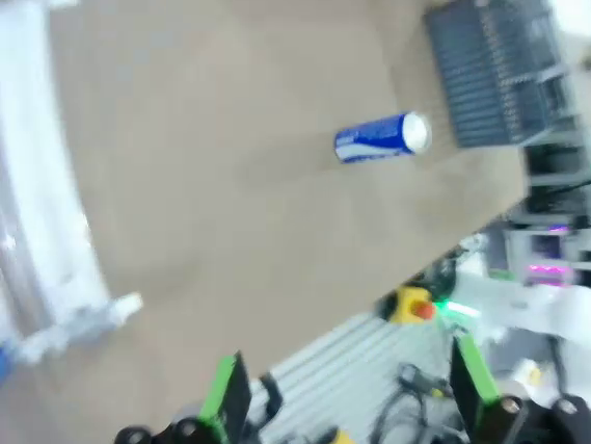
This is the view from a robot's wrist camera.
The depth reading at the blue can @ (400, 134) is 419 millimeters.
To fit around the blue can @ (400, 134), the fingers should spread 48 millimeters.
